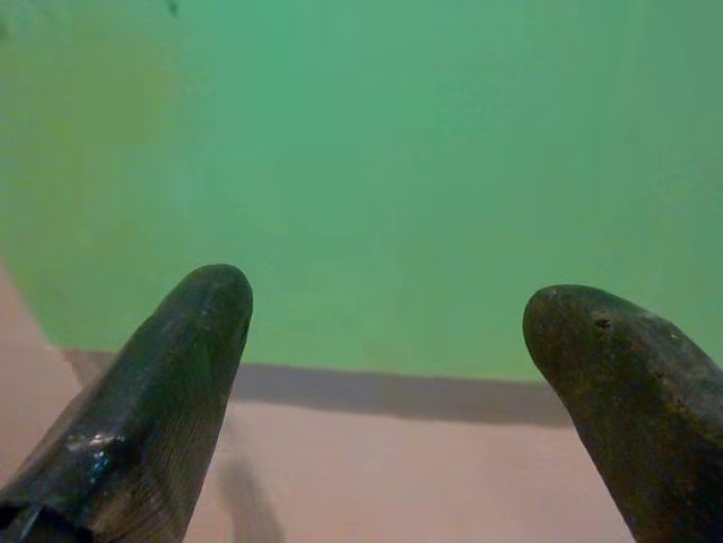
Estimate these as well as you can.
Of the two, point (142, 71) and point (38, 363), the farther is point (38, 363).
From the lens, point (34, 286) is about 0.35 m away.
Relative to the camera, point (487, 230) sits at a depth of 0.27 m.
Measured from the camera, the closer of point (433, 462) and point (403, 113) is point (403, 113).
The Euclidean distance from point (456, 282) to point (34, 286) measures 0.32 m.
